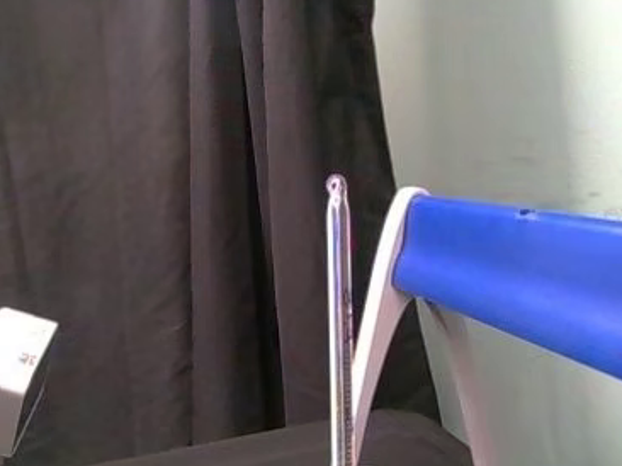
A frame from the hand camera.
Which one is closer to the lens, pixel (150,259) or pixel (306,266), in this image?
Pixel (306,266) sits closer.

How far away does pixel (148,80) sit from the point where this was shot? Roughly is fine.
Roughly 109 cm from the viewpoint.

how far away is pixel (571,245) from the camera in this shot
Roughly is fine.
Estimated at 33 cm.

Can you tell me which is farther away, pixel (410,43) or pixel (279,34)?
Pixel (410,43) lies farther out.

